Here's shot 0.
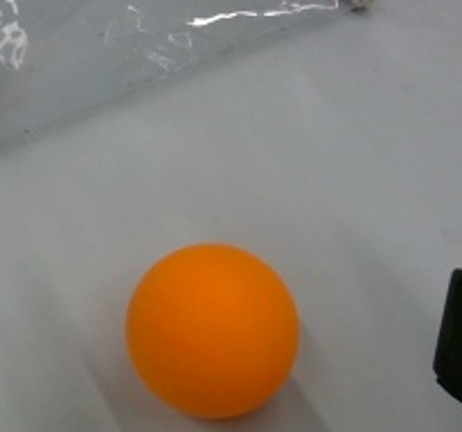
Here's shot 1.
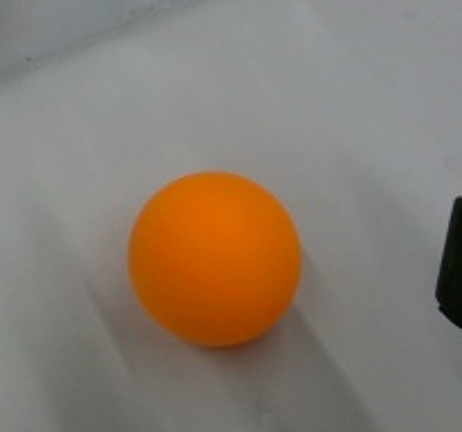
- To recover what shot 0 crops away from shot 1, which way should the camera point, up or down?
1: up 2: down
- 2
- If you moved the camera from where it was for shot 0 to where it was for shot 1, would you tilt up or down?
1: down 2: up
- 1
